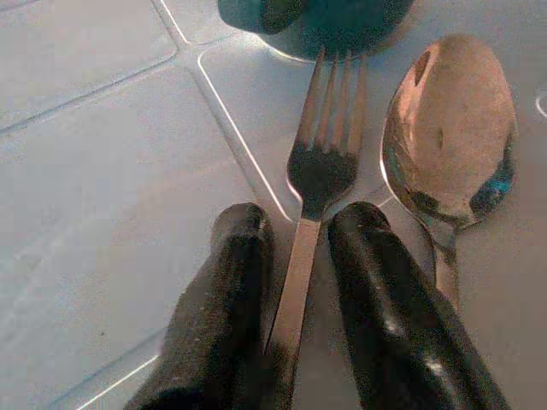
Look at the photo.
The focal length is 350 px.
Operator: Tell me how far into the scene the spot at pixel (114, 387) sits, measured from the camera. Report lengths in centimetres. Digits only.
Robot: 8.3
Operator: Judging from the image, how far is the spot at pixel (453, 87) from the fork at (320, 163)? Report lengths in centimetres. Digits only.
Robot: 4.6
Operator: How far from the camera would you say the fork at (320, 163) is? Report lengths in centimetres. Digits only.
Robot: 11.6
